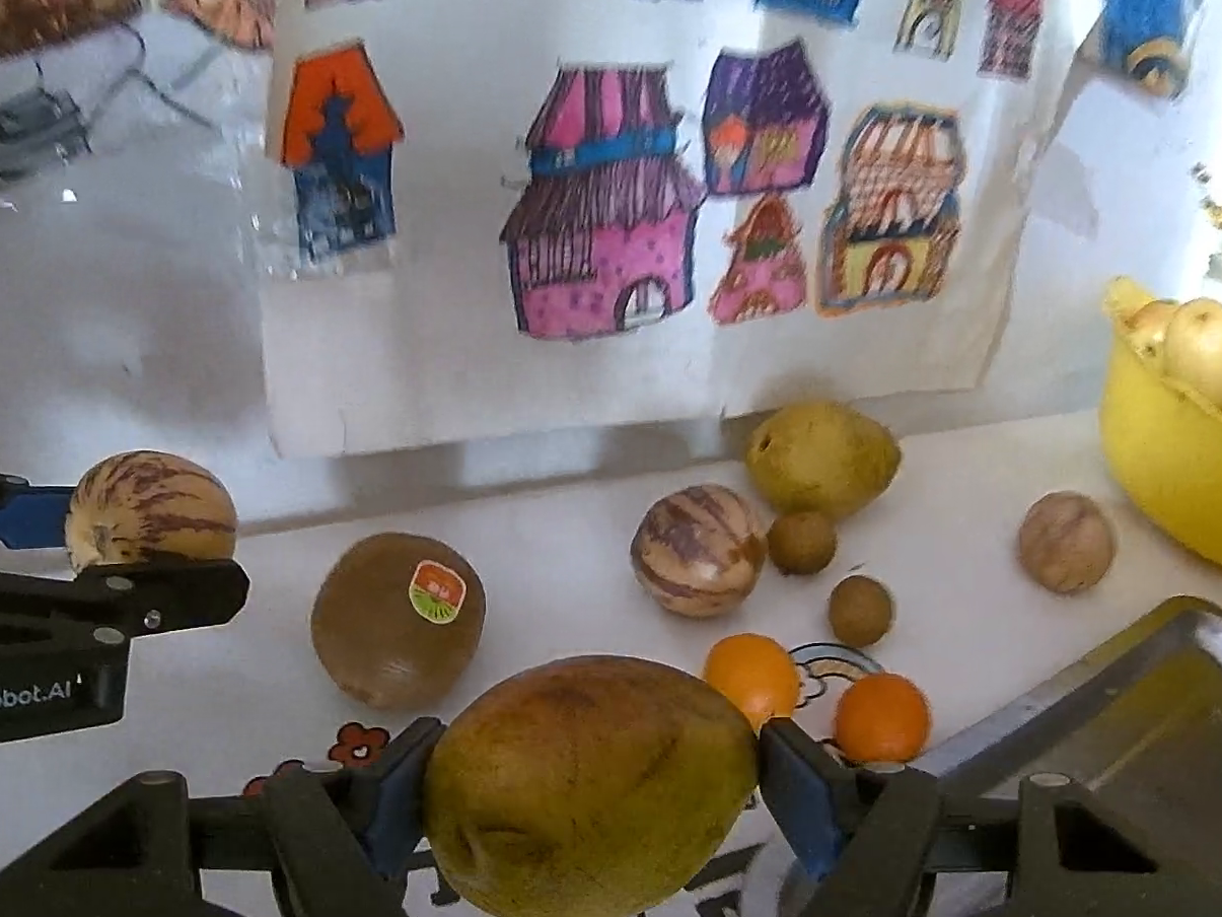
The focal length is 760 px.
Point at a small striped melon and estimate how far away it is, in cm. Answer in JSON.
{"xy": [700, 541], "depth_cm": 26.6}
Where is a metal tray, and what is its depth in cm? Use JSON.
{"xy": [1184, 723], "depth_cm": 25.3}
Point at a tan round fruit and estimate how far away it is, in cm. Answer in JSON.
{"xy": [142, 504], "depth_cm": 17.7}
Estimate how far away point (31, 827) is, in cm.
19.8
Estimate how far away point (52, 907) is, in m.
0.051
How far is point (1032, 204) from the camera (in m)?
0.333
